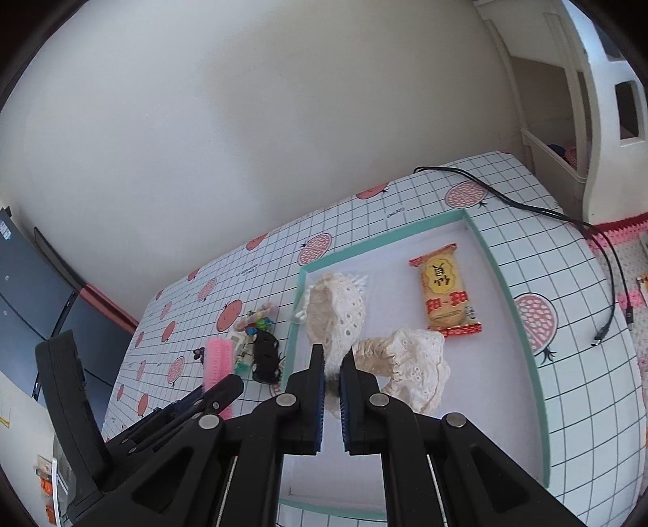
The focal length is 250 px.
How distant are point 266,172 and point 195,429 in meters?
0.56

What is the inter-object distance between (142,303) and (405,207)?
58.79 inches

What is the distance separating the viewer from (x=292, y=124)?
16.72 inches

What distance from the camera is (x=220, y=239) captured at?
697mm

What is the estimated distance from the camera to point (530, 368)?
0.448 feet

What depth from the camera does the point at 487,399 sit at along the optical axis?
157 millimetres

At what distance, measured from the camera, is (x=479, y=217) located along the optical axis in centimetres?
27.1

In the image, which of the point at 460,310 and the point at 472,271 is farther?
the point at 472,271

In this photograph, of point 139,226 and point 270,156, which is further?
point 139,226

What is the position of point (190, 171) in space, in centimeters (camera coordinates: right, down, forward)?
(-35.7, -29.6, 52.3)

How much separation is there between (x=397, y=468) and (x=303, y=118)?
53.0 centimetres

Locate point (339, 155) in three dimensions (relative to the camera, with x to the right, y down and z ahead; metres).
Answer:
(0.023, -0.272, 0.470)

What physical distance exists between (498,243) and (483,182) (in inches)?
5.21

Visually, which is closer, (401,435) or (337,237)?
(401,435)

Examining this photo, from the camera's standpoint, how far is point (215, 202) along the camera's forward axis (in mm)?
596

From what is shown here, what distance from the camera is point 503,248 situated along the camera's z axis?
22.9 centimetres

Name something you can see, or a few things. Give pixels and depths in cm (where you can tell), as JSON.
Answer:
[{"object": "cream lace scrunchie", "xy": [335, 313]}, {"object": "tray", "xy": [507, 300], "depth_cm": 17.9}, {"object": "black cable", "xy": [551, 213]}, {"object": "pink roller", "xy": [218, 356], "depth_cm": 19.2}, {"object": "yellow snack packet", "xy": [443, 287], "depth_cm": 21.5}]

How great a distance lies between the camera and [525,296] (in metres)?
0.19
